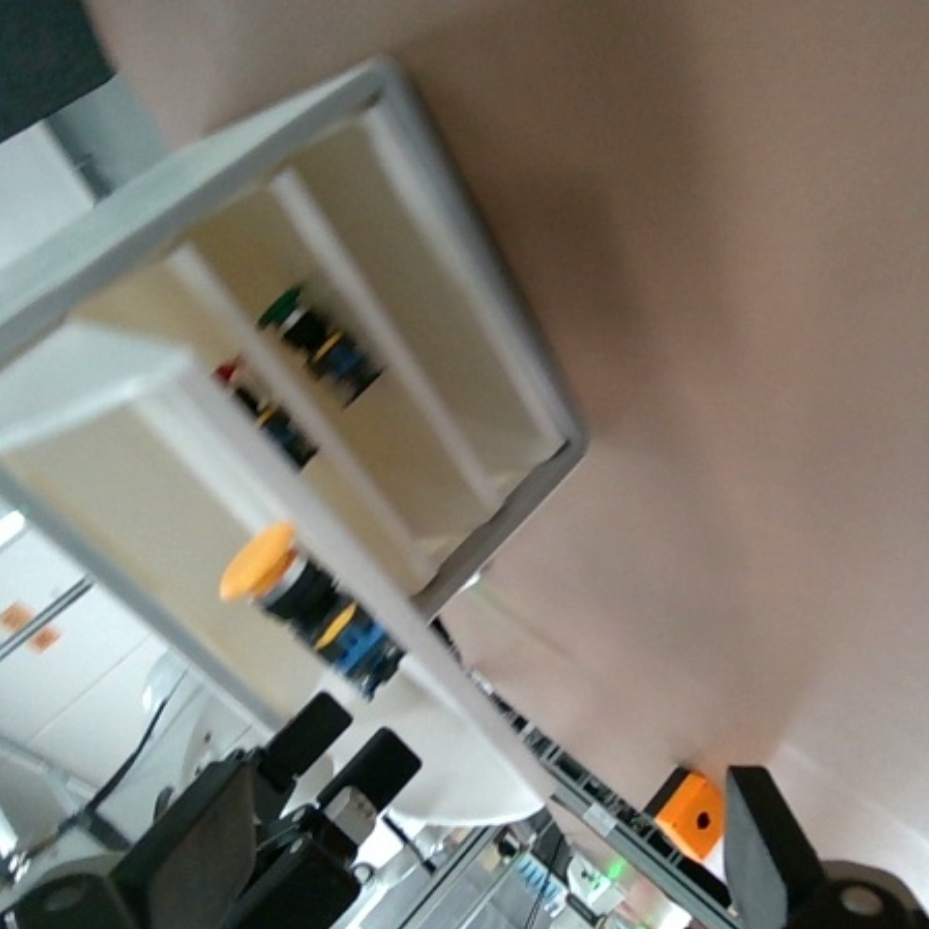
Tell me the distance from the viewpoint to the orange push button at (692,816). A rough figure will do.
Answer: 989 mm, roughly.
